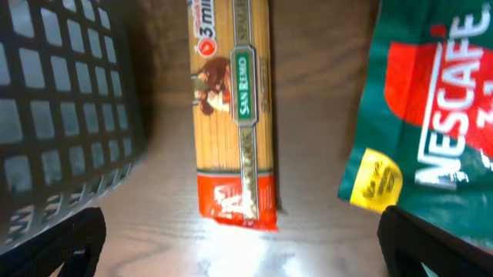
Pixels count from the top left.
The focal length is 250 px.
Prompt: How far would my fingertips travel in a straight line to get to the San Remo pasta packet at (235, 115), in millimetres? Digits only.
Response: 173

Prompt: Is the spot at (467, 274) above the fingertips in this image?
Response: no

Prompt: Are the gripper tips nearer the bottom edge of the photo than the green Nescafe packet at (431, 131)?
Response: yes

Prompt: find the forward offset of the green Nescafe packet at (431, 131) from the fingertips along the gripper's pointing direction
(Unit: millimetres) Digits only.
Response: 106

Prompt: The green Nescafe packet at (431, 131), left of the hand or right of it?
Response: right

